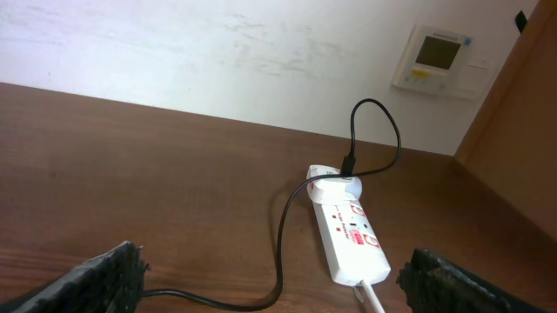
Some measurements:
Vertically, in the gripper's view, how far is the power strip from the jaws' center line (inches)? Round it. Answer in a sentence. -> For the arm to point straight at the power strip, its up/down shift in the gripper's own frame is 6 in down.
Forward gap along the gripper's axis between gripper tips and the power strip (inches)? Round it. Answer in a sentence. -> The gripper's remaining advance to be level with the power strip is 6 in.
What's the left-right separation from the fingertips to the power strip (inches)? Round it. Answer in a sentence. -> Centering the tool tip on the power strip calls for a sideways translation of 3 in to the right.
